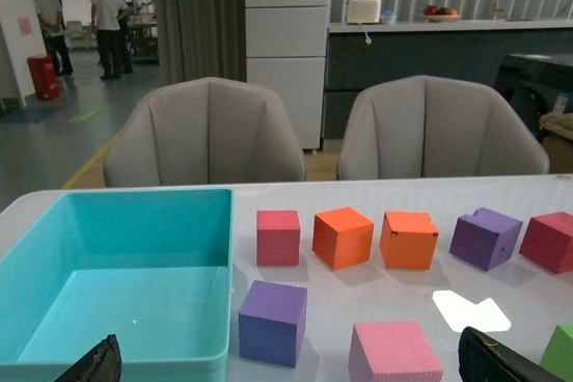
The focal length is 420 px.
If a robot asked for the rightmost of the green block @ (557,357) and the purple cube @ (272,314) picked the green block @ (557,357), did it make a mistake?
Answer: No.
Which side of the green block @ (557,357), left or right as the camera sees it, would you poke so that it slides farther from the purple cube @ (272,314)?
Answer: Left.
